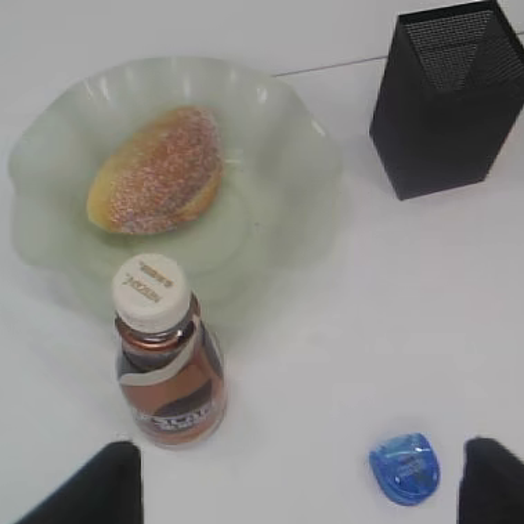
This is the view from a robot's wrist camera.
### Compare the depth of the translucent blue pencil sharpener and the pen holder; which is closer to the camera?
the translucent blue pencil sharpener

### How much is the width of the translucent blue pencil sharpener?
1.5 inches

